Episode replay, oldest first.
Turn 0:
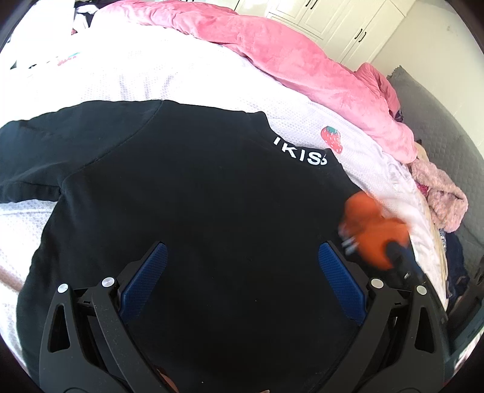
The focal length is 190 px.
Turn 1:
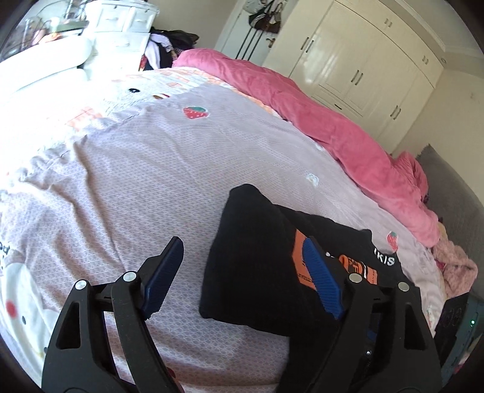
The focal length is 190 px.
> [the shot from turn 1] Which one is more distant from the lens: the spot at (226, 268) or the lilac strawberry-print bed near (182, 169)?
the lilac strawberry-print bed near (182, 169)
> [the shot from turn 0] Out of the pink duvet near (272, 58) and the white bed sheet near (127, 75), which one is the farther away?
the pink duvet
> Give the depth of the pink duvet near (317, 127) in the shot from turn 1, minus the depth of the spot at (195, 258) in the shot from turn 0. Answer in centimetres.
43.9 centimeters
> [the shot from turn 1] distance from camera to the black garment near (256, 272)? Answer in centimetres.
~13.7 centimeters
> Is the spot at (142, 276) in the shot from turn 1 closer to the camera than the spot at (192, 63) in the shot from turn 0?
yes
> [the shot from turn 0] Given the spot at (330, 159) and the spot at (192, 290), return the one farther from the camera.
the spot at (330, 159)
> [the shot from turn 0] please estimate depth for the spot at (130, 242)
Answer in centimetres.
~10.9 centimeters
